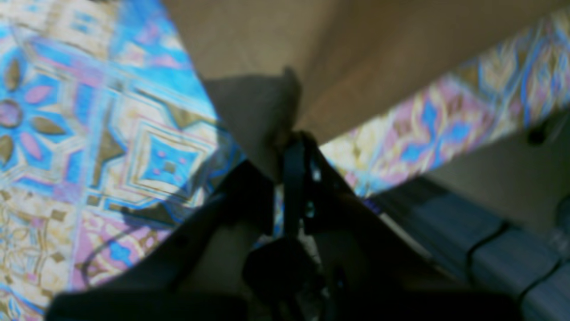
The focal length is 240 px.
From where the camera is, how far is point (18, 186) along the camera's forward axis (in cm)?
14.2

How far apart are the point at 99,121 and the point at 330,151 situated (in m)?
0.145

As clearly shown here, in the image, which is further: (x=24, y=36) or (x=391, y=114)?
(x=391, y=114)

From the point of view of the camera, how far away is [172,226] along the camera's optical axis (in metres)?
0.168

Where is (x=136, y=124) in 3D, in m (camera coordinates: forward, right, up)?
(0.144, -0.092, 0.023)

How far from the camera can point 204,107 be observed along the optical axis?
0.149m

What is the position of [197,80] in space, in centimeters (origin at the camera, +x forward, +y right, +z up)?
(14.3, -5.5, 4.9)

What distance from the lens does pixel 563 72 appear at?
0.642 ft

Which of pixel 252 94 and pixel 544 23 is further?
pixel 544 23

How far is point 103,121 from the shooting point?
14.0 centimetres

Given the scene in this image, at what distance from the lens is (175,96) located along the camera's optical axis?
14.4cm

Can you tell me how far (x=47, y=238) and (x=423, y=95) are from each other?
27.5cm

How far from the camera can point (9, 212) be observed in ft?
0.477

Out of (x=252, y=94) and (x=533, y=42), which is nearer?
(x=252, y=94)

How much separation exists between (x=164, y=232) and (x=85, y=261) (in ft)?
0.190

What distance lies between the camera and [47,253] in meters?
0.159

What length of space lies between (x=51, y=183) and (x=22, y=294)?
0.093 m

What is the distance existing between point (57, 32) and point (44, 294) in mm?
175

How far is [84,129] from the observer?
14.0 cm

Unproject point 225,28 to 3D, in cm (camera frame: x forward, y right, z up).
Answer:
(13.3, -3.5, 7.4)

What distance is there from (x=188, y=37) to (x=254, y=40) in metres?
0.037
